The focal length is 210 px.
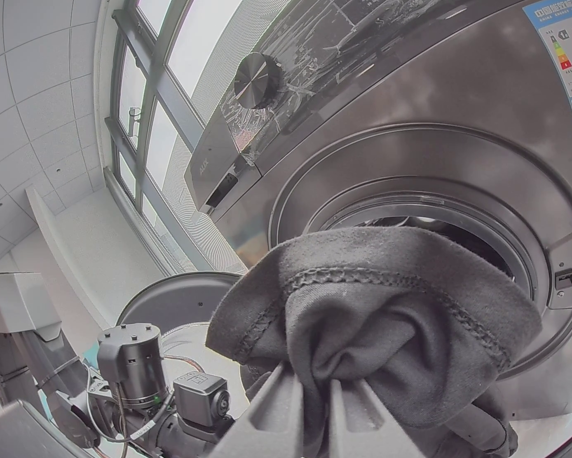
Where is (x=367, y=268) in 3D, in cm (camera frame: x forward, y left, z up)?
(5.9, -2.4, -1.1)

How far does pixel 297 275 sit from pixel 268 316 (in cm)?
1.9

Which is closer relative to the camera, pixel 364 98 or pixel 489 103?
pixel 489 103

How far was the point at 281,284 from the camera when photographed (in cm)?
7.1

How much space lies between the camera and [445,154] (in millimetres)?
143

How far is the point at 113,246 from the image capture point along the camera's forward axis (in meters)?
2.973

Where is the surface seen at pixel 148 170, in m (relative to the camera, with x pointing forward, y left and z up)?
(2.377, 1.688, 0.712)

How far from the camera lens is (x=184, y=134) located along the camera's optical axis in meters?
1.251

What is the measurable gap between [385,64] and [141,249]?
399.8 cm

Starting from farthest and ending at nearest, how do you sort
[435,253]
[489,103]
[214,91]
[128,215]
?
1. [128,215]
2. [214,91]
3. [489,103]
4. [435,253]

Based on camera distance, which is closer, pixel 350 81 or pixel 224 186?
pixel 350 81

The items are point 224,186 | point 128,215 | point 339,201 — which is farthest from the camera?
point 128,215

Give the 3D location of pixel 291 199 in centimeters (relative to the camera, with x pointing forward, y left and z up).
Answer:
(27.4, -0.7, 3.8)

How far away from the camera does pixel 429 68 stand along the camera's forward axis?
0.114m

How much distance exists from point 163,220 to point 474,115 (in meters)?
2.874

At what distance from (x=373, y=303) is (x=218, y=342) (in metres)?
0.059

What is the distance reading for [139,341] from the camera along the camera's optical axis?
0.143 metres

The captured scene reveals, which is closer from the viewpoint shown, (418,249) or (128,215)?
(418,249)

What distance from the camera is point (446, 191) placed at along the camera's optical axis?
159 mm

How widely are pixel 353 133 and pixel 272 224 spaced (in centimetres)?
18.3

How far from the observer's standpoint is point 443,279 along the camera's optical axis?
0.189ft

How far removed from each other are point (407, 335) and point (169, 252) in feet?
12.504

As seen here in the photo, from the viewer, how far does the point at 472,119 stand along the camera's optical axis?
0.114 meters
